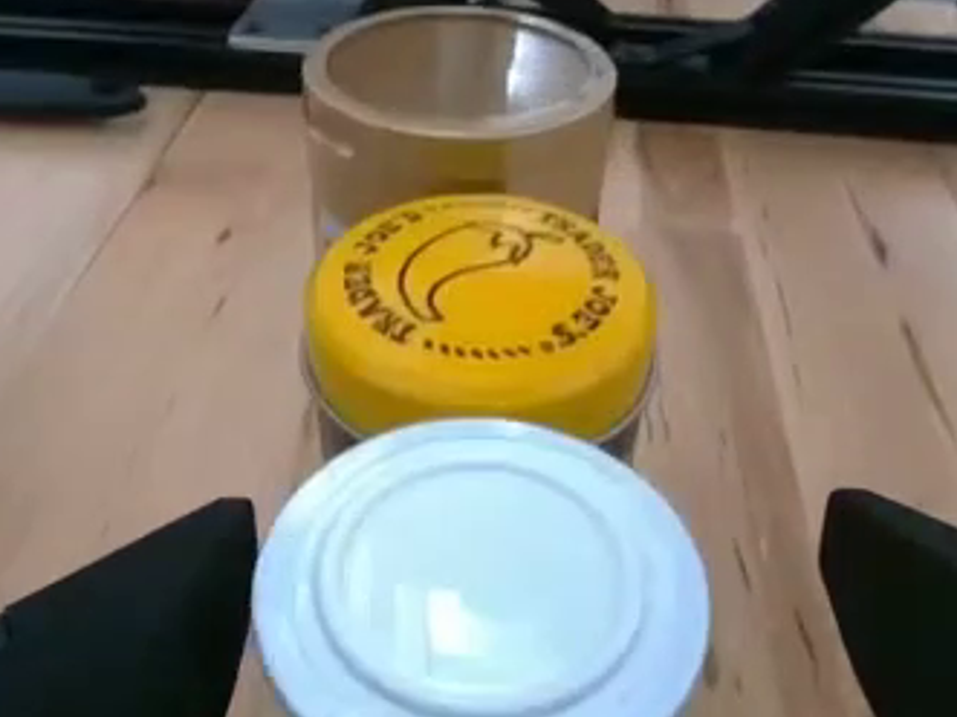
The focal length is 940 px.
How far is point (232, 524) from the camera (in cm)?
9.4
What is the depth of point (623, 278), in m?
0.132
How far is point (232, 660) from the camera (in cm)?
9.3
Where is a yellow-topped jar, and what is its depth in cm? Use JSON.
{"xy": [481, 310], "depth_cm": 12.4}
